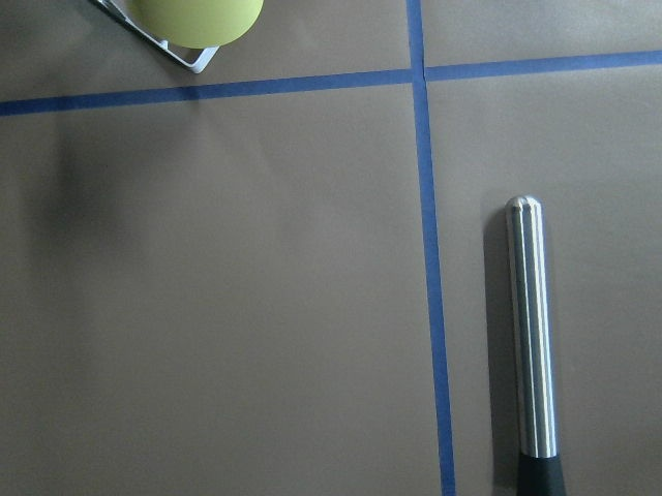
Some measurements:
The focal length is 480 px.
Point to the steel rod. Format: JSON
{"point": [530, 331]}
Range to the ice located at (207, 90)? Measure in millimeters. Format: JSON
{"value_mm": null}
